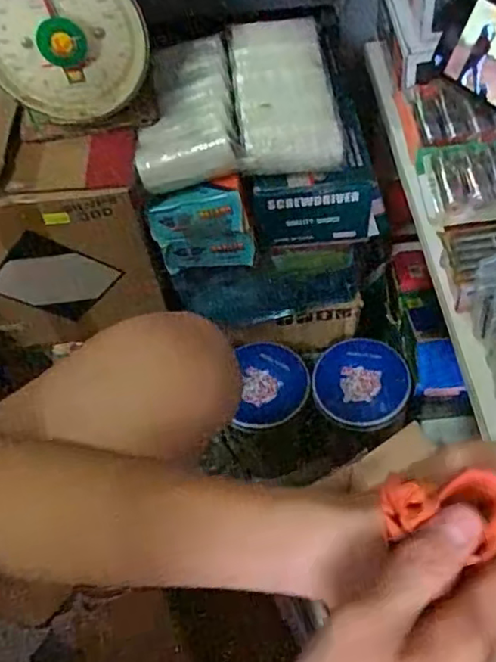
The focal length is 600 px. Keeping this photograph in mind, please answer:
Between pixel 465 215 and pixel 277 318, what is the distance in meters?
0.270

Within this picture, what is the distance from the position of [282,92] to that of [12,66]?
244mm

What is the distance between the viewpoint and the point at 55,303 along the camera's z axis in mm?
647

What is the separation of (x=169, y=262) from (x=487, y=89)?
345mm

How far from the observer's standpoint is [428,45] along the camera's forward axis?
56.2cm

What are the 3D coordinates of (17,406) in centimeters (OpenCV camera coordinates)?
(-14.3, 4.7, 39.2)

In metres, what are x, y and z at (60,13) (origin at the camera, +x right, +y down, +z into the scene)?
(-0.154, -0.267, 0.515)

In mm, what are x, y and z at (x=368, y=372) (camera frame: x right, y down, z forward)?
(146, 48, 695)

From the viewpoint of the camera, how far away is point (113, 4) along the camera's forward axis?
522mm

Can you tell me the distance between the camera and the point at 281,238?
0.612 m

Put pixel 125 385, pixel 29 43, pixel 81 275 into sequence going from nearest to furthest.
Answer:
pixel 125 385
pixel 29 43
pixel 81 275

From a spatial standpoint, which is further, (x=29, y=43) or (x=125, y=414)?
(x=29, y=43)

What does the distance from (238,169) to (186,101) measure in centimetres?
9.9

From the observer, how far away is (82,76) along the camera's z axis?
1.820ft

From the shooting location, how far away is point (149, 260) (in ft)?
1.996

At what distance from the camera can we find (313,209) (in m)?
0.583

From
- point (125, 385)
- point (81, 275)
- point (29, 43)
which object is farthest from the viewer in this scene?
point (81, 275)

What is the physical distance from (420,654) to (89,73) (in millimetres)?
529

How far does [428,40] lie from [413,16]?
0.086 ft

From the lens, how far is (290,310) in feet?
2.285

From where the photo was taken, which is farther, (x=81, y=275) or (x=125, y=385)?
(x=81, y=275)

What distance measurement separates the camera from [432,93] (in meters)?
0.573
